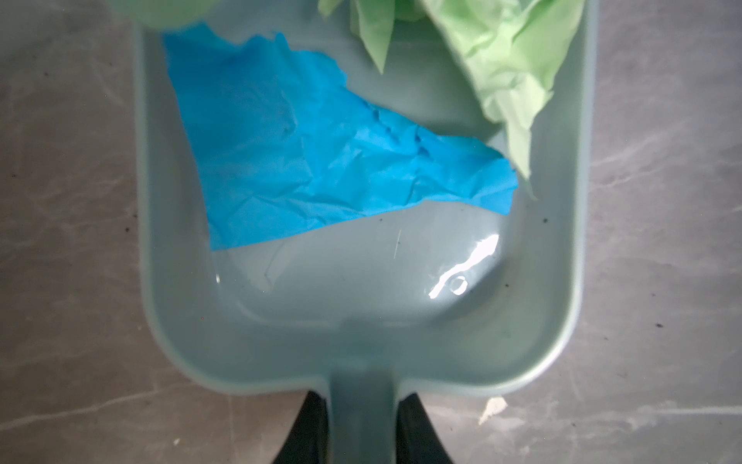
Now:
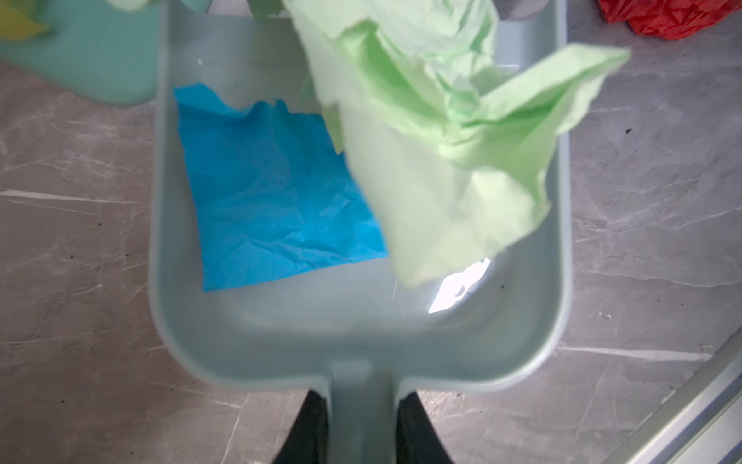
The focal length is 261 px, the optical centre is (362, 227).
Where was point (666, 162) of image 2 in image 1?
out of view
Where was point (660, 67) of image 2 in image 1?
out of view
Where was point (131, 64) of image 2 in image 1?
out of view
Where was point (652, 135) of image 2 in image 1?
out of view
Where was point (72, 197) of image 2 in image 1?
out of view
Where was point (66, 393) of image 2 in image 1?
out of view
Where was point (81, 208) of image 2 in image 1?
out of view
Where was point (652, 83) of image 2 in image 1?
out of view
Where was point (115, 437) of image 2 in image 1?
out of view
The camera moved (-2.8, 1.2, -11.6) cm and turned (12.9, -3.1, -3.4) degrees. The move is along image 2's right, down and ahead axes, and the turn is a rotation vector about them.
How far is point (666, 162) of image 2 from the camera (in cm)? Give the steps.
Same point in image 1: out of view, so can't triangulate
Estimated depth ≈ 19.9 cm
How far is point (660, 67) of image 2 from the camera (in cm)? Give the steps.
Same point in image 1: out of view, so can't triangulate
Estimated depth ≈ 20.5 cm
